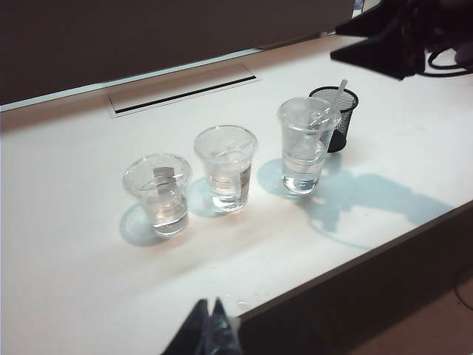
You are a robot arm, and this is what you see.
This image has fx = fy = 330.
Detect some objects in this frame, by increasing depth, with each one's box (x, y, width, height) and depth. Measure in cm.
clear stirring stick: [140, 173, 44, 18], 47.3 cm
clear plastic cup: [123, 154, 68, 83], 47.8 cm
clear plastic cup: [194, 125, 63, 87], 49.2 cm
clear plastic cup: [278, 97, 63, 98], 50.1 cm
black mesh pen holder: [309, 86, 49, 67], 64.6 cm

